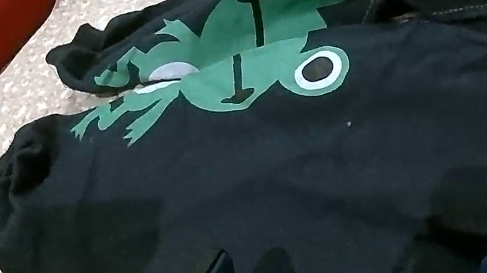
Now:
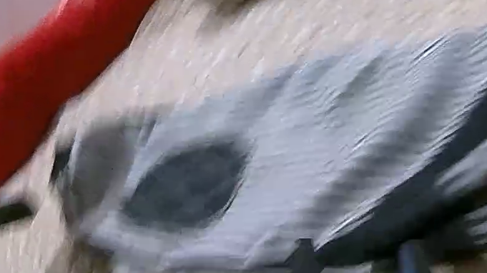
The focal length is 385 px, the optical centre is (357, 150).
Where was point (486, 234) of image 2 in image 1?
out of view
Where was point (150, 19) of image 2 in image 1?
out of view
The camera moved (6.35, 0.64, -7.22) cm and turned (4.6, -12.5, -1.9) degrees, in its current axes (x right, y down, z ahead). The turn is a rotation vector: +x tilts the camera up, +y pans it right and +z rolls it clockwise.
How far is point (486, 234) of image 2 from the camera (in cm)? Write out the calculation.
Match in image 1: out of view, so can't triangulate
Estimated depth ≈ 14.0 cm
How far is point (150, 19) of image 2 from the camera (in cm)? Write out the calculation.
Match in image 1: out of view, so can't triangulate
Estimated depth ≈ 64.3 cm
